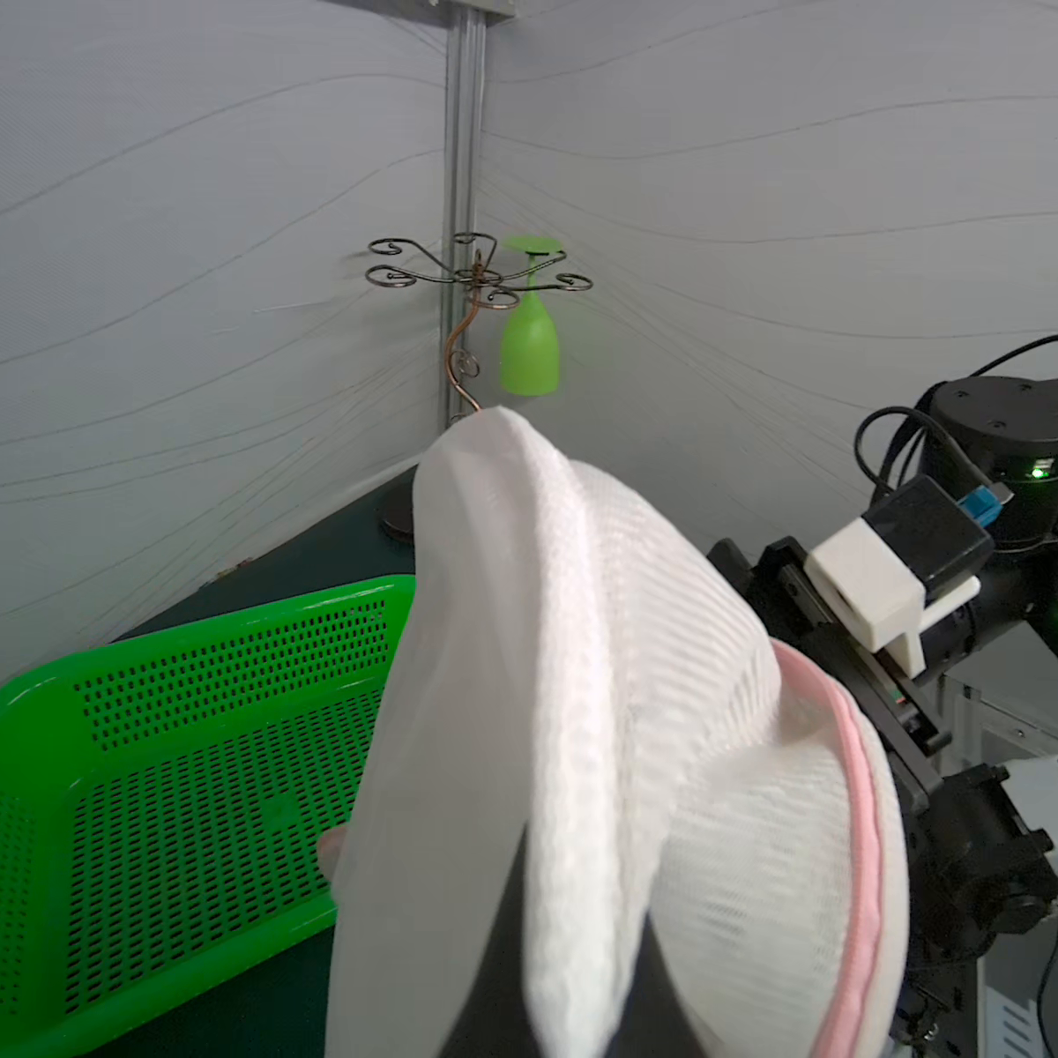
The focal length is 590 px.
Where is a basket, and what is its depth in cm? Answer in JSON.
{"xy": [140, 787], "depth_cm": 47.8}
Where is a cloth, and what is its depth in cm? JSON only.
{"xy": [587, 711], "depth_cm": 9.0}
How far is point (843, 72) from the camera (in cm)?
56.1
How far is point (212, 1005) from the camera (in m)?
0.385
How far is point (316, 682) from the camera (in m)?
0.564
